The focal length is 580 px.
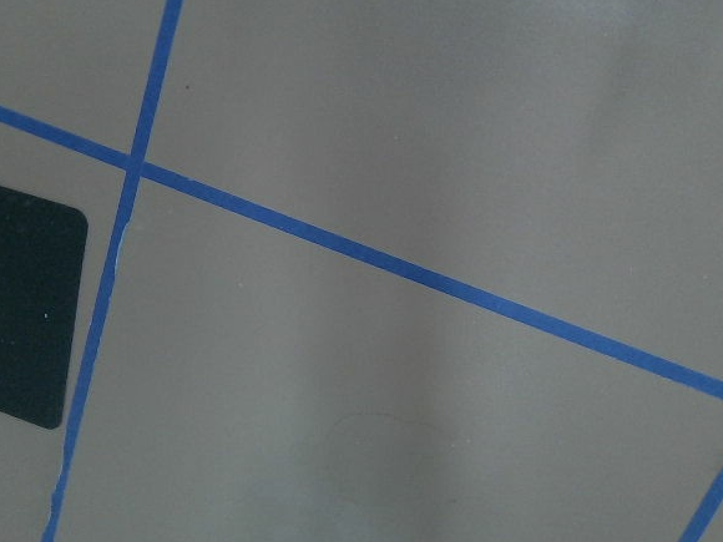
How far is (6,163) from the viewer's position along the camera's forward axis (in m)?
0.382

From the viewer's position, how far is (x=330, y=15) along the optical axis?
1.061ft

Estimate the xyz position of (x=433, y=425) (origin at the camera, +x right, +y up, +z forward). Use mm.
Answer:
(45, -98, 363)

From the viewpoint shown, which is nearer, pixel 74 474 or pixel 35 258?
pixel 35 258

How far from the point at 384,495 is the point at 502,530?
7.9 centimetres

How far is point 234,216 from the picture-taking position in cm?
35.9

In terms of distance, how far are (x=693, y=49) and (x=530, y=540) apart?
304mm

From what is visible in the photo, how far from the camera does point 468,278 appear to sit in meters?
0.339

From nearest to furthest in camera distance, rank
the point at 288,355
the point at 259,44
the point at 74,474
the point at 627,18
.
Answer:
the point at 627,18, the point at 259,44, the point at 288,355, the point at 74,474

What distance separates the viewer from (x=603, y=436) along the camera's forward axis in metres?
0.344

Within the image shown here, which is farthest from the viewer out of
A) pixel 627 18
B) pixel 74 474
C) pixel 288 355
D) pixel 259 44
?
pixel 74 474

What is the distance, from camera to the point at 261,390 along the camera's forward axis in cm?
38.1

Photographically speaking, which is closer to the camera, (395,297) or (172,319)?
(395,297)

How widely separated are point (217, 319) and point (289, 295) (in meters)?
0.053

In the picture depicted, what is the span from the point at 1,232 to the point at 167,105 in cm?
15.2

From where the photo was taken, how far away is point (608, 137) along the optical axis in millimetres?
309

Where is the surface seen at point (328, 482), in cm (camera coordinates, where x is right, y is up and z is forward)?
(-2.2, -14.2, 38.6)

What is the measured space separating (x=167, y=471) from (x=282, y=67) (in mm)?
285

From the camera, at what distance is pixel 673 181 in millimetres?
307

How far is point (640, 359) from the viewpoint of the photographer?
32.9cm

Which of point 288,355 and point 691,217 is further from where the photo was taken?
point 288,355

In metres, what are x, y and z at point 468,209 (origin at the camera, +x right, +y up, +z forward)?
(0.062, 0.035, 0.331)

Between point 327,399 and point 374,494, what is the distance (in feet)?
0.238
